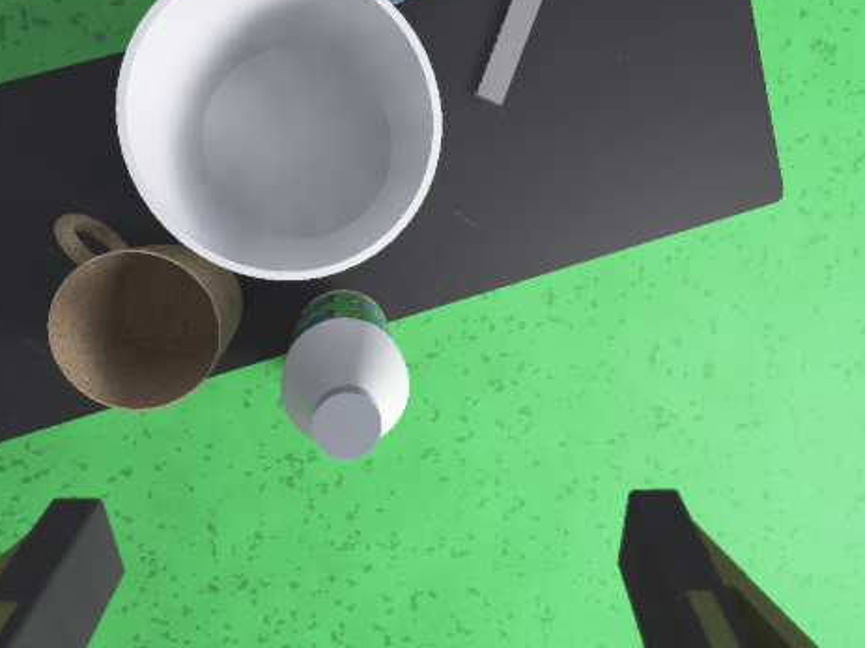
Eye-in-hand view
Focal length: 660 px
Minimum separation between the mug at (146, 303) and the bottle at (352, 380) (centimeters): 3.6 cm
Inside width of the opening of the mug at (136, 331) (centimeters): 8.6 cm
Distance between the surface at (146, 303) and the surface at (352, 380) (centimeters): 22.6 cm
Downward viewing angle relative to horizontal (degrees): 77°
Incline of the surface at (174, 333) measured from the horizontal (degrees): 0°
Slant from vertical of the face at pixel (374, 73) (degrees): 10°
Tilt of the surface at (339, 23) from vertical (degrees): 5°
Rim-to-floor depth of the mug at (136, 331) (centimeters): 10.8 cm
